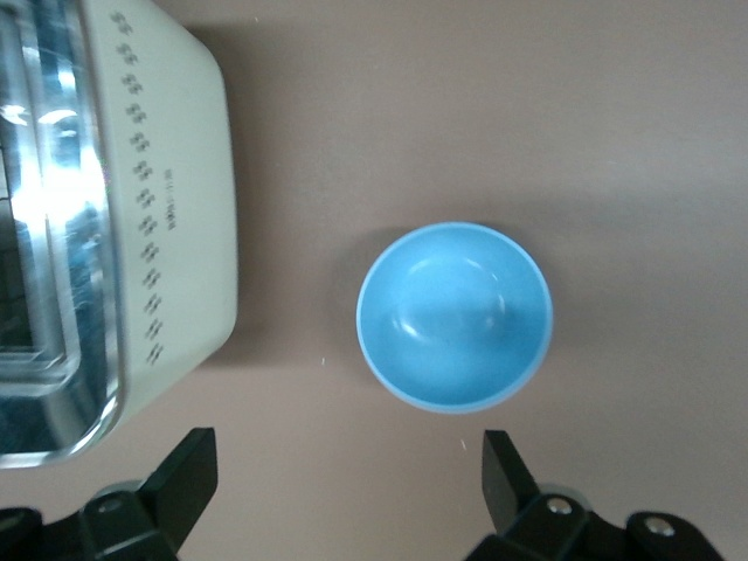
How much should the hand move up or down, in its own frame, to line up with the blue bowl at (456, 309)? up: 2.8 centimeters
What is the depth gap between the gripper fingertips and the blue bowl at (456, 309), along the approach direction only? 19.0 centimeters
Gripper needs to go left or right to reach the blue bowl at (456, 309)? right
